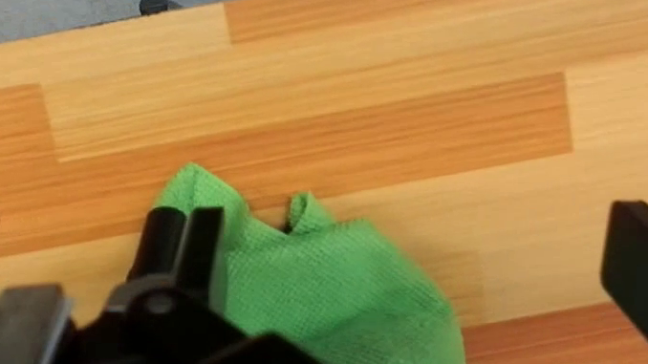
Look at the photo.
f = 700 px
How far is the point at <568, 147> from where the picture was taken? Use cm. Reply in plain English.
The distance from the camera to the point at <568, 147> is 26.3 cm.
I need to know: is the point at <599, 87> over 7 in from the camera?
Yes
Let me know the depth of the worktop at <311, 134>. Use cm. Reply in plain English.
From the lens, the worktop at <311, 134> is about 25.9 cm away.
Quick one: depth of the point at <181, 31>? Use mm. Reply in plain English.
The estimated depth of the point at <181, 31> from the camera is 250 mm.
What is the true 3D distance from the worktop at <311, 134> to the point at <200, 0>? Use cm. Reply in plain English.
The point at <200, 0> lies at a distance from the worktop at <311, 134> of about 57.3 cm.
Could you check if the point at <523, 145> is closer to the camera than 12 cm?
No
